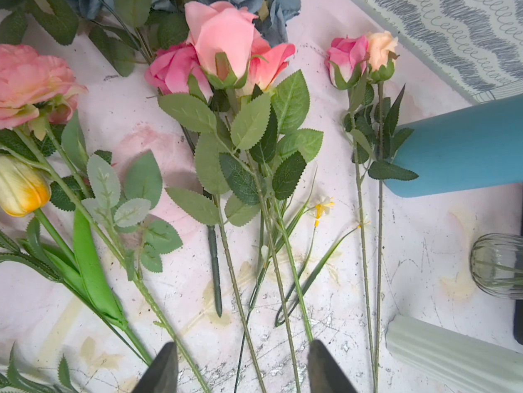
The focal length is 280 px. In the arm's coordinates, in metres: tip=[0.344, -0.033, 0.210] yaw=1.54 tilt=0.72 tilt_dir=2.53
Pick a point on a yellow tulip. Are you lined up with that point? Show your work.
Yellow tulip: at (20, 189)
Where the gripper would land if lowered vertically: (155, 277)
Error right in the picture ≈ -0.101 m
Error up in the picture ≈ 0.069 m
Picture right, in the arm's axes = (cos(yaw), sin(yaw)) = (cos(1.54), sin(1.54)) = (0.031, 1.000)
Picture up, in the arm's axes = (-sin(yaw), cos(yaw)) = (-1.000, 0.031)
Move = error right × picture right + error up × picture up = -0.101 × (0.031, 1.000) + 0.069 × (-1.000, 0.031) = (-0.072, -0.099) m
Goal = tip + move = (0.344, -0.033) + (-0.072, -0.099) = (0.272, -0.132) m
Length of the move = √((-0.072)² + (-0.099)²) = 0.122 m
Lined up (within 0.02 m)? 0.122 ≥ 0.02, so no
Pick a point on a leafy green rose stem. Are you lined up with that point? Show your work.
Leafy green rose stem: at (20, 132)
Where the gripper would land if lowered vertically: (155, 277)
Error right in the picture ≈ -0.102 m
Error up in the picture ≈ 0.107 m
Picture right, in the arm's axes = (cos(yaw), sin(yaw)) = (cos(1.54), sin(1.54)) = (0.031, 1.000)
Picture up, in the arm's axes = (-sin(yaw), cos(yaw)) = (-1.000, 0.031)
Move = error right × picture right + error up × picture up = -0.102 × (0.031, 1.000) + 0.107 × (-1.000, 0.031) = (-0.110, -0.099) m
Goal = tip + move = (0.344, -0.033) + (-0.110, -0.099) = (0.234, -0.132) m
Length of the move = √((-0.110)² + (-0.099)²) = 0.148 m
Lined up (within 0.02 m)? 0.148 ≥ 0.02, so no
